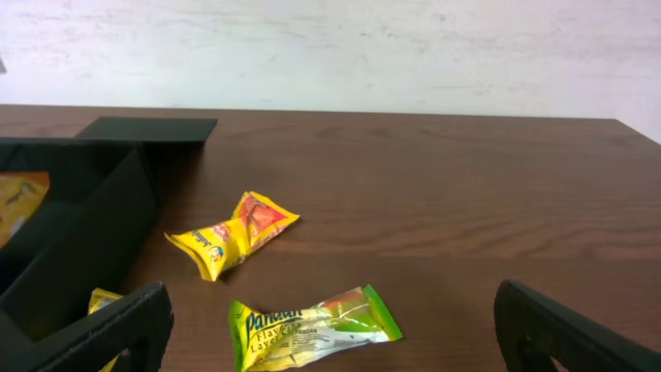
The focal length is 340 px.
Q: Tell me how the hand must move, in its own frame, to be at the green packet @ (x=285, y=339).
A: left 29 mm, down 122 mm, forward 94 mm
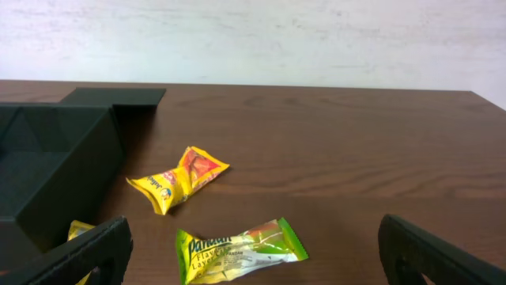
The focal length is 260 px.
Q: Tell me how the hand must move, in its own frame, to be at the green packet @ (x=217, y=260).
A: left 31 mm, down 122 mm, forward 93 mm
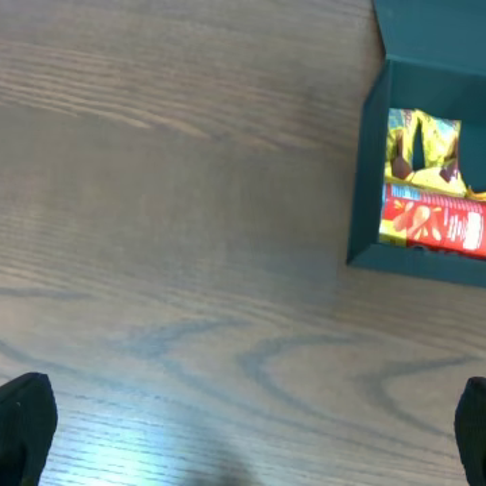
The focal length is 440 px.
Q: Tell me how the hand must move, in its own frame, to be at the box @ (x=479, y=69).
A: right 207 mm, up 40 mm, forward 357 mm
